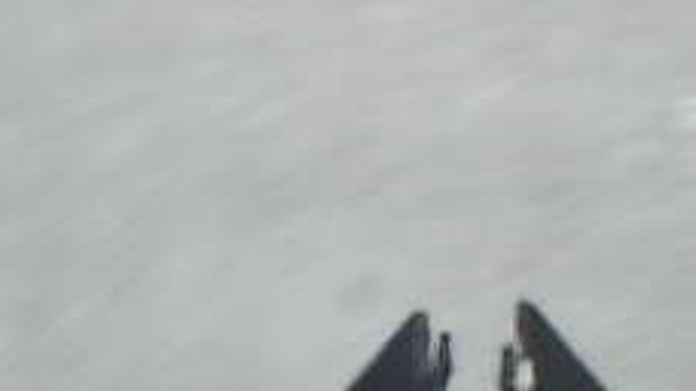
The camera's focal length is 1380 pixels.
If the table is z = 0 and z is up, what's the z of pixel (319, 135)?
about 0.0 inches
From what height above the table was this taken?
about 8.4 inches
